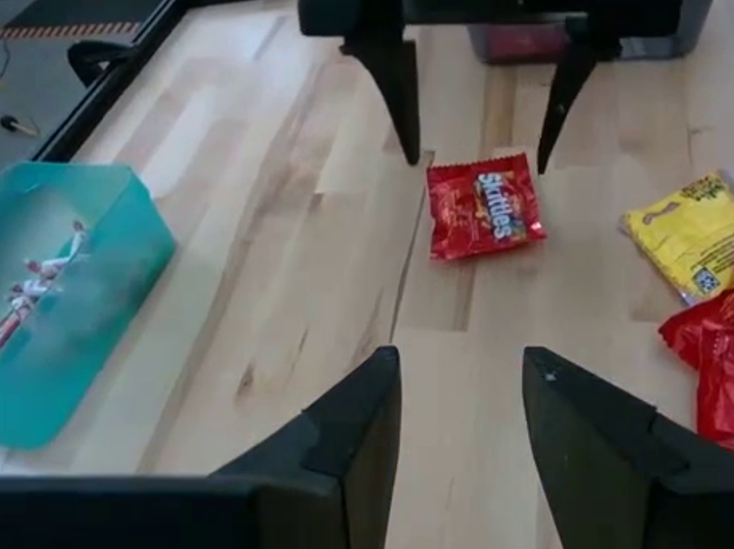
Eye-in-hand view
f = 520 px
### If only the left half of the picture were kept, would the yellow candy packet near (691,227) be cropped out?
yes

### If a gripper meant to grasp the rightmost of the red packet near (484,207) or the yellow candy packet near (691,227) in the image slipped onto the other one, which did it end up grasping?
the red packet

